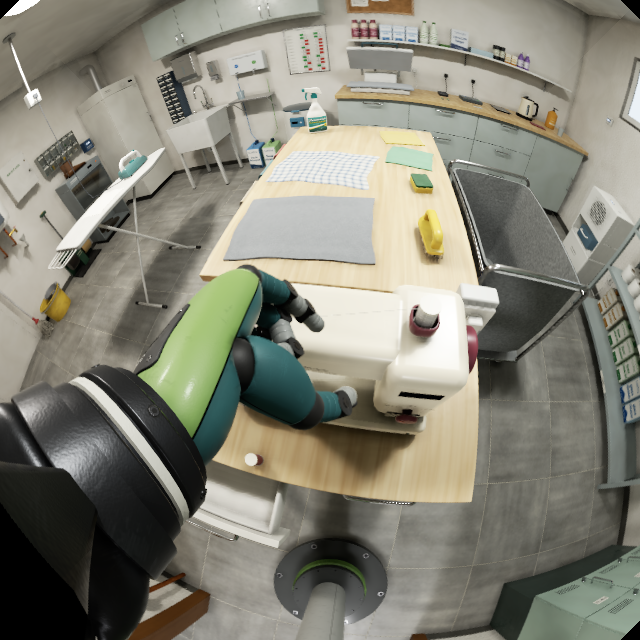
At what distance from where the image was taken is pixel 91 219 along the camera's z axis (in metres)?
1.070

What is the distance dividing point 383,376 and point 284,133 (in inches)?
124.38

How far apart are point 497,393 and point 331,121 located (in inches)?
115.03

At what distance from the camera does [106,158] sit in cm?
220.8

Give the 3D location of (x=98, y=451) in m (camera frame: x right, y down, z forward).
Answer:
(-0.046, 0.027, 0.036)

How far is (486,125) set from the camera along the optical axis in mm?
1486

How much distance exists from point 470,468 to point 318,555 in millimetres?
957

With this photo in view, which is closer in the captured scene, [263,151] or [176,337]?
[176,337]

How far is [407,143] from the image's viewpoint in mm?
1038

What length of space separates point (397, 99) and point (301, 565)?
3060 millimetres

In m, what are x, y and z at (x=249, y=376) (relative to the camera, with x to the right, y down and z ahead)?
(-0.026, 0.021, 0.095)

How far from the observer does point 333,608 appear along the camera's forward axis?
1.735ft

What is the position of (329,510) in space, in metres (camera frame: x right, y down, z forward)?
(0.045, 0.909, 1.037)

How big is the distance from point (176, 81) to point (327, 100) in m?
1.798

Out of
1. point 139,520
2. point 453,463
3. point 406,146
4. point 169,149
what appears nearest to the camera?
point 139,520

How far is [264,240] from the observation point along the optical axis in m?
0.731

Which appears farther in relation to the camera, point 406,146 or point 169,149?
point 169,149

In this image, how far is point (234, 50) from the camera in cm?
160.6

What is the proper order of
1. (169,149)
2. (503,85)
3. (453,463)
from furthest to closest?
(169,149) → (503,85) → (453,463)

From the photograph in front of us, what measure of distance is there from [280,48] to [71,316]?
3.464 meters

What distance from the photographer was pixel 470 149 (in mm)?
1736

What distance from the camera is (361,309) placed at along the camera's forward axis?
336 millimetres

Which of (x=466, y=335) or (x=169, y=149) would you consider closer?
(x=466, y=335)
